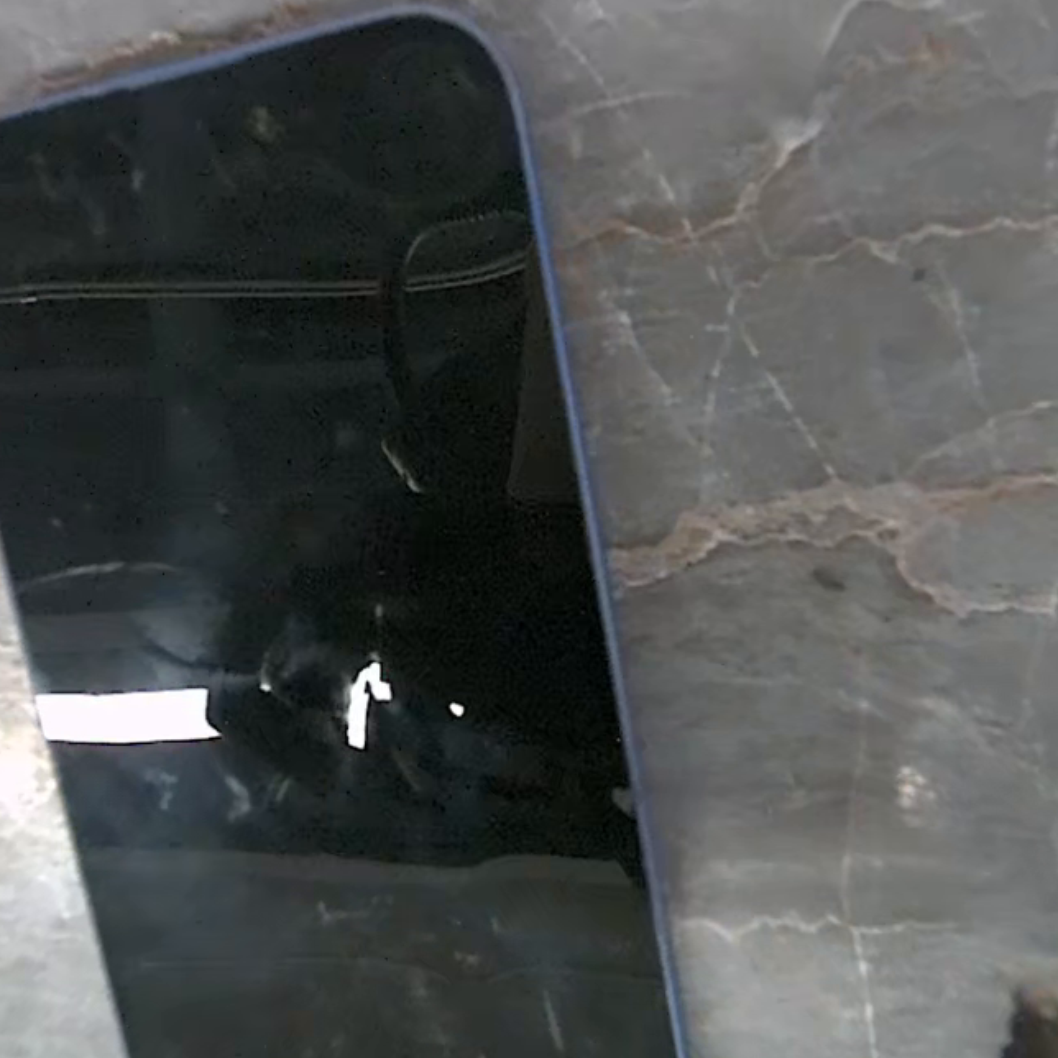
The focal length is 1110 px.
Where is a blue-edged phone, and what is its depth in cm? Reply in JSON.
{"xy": [316, 672], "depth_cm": 13.2}
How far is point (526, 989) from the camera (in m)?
0.135
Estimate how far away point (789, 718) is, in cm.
13.4
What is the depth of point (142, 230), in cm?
12.5
